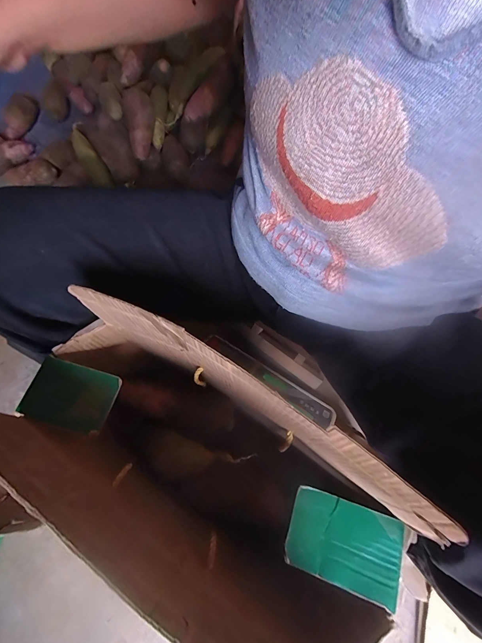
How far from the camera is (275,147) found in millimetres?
213

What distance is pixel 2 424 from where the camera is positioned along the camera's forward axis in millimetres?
249

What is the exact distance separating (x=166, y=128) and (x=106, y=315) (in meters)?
0.784

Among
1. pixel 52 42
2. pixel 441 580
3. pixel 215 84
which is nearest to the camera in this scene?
pixel 441 580

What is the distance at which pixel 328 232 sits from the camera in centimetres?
22.9

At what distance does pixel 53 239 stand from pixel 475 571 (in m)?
0.418

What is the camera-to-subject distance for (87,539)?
0.183 meters

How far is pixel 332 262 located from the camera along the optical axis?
10.73 inches

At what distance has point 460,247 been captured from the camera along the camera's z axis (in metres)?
0.180

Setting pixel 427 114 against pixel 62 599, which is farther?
pixel 62 599

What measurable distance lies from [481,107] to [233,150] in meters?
0.799

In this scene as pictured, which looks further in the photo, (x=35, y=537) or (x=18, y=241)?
(x=35, y=537)

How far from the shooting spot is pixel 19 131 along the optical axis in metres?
1.032

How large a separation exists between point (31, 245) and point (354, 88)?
0.902ft

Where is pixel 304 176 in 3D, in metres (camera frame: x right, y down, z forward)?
(0.046, -0.105, 0.210)

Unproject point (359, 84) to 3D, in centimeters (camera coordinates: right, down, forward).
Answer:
(6.7, -13.4, 16.3)

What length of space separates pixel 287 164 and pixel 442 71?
0.096 meters

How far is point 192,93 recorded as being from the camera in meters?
0.799

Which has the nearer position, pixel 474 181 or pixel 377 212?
pixel 474 181

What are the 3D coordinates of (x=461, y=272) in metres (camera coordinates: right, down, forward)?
(0.153, -0.034, 0.201)

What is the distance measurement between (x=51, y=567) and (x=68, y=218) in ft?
2.143

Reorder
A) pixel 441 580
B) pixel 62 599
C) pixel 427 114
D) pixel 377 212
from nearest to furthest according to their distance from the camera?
pixel 427 114, pixel 377 212, pixel 441 580, pixel 62 599

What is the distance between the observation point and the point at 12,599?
538 millimetres
